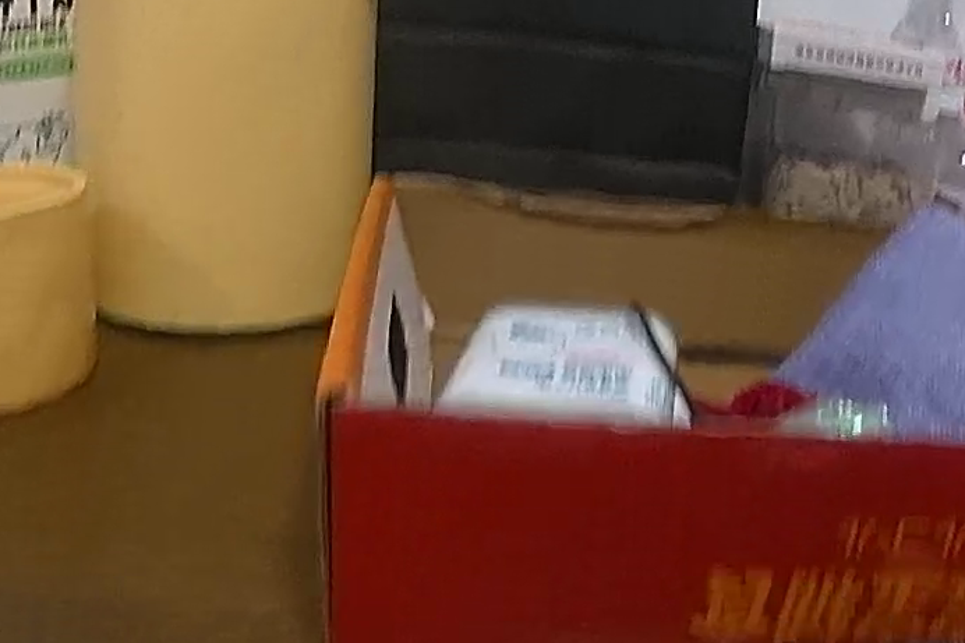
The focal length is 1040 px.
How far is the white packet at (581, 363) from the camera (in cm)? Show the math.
True span ≈ 6.1 cm
Endpoints: (458, 357), (678, 368)
Span in pixels = √((678 − 458)² + (368 − 357)²) = 220 px
Distance = focal length × true span ÷ span in pixels = 1040 × 6.1 ÷ 220 = 28.8 cm
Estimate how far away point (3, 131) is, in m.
0.491
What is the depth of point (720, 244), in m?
0.422
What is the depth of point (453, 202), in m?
0.416
